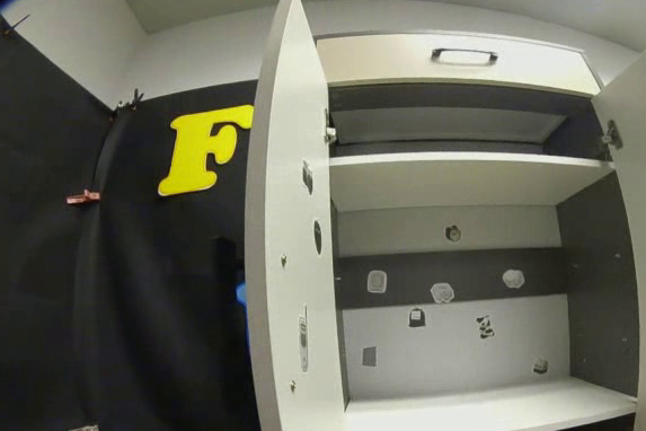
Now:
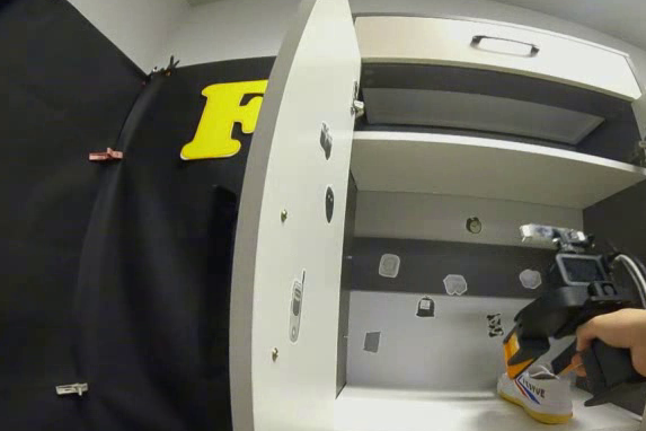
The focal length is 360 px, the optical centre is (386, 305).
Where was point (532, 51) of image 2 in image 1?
[491, 59]
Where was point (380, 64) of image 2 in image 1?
[346, 88]
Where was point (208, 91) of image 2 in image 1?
[176, 124]
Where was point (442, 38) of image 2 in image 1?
[403, 55]
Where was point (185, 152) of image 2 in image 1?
[162, 188]
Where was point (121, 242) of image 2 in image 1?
[111, 281]
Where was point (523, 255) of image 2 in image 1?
[505, 256]
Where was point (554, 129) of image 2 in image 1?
[519, 131]
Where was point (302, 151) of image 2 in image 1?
[289, 190]
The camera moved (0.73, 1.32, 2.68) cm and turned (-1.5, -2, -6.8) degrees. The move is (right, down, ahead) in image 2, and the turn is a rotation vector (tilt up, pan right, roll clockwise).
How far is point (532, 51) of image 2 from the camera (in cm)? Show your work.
Match in image 1: (491, 59)
Lens distortion: too large to triangulate
Depth ≈ 43.0 cm
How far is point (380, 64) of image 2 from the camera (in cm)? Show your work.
Match in image 1: (346, 88)
Lens distortion: too large to triangulate
Depth ≈ 46.4 cm
